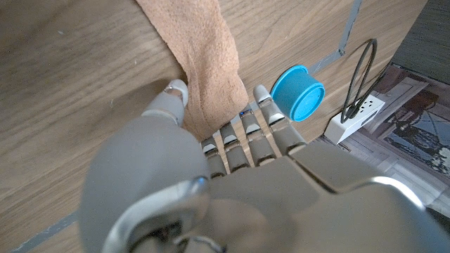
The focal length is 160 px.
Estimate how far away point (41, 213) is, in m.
0.181
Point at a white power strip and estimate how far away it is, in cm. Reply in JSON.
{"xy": [338, 131], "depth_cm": 42.7}
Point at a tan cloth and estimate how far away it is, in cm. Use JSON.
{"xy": [188, 21], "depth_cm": 12.6}
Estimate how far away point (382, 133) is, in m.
0.447
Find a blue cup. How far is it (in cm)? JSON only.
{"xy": [297, 93], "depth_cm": 21.5}
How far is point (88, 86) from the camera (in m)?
0.128
